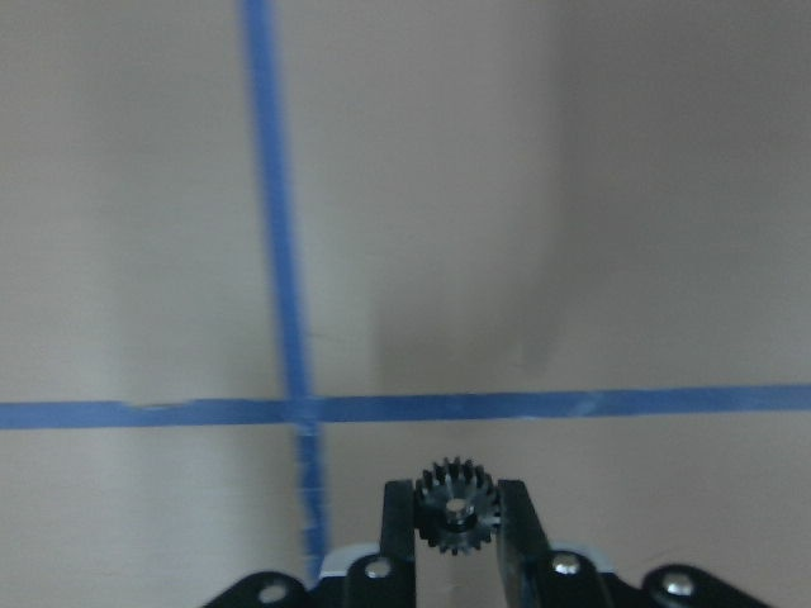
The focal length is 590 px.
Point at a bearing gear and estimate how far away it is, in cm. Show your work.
Location: (458, 516)
Edge pixels: (455, 459), (459, 551)
Apparent span = √((459 - 455)² + (551 - 459)²) = 92 px
Actual span ≈ 2.2 cm
Distance from the camera = focal length · actual span / apparent span = 590 · 2.2 / 92 = 14.1 cm
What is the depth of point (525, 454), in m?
0.220
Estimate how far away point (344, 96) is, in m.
0.196
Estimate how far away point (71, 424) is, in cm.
21.5
